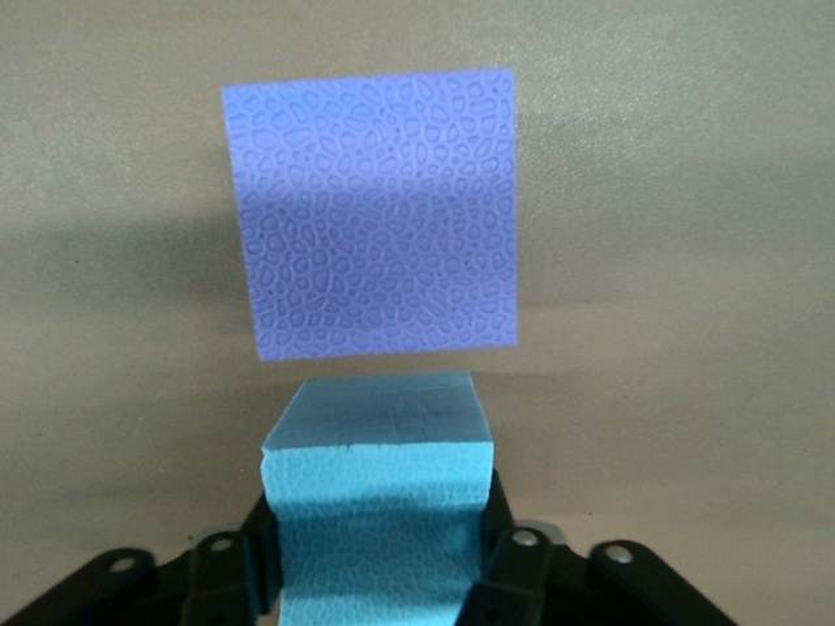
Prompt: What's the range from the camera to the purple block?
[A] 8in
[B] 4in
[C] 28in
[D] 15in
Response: B

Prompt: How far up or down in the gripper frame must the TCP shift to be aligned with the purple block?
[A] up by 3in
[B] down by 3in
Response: A

